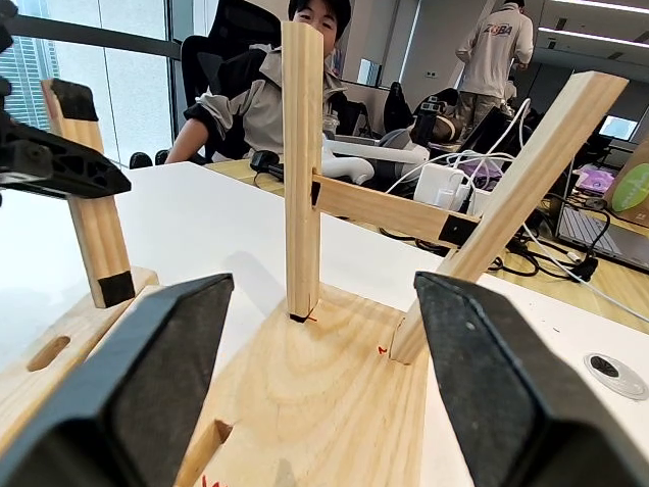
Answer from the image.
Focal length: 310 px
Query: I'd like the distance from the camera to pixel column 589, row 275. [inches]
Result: It's 20.0 in away.
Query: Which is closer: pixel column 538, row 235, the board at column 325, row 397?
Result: The nearer one is the board at column 325, row 397.
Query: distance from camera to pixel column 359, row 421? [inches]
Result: The camera is 7.3 in from pixel column 359, row 421.
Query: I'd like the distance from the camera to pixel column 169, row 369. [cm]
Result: 6.6 cm or so.
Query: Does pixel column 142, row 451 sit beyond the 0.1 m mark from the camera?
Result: no
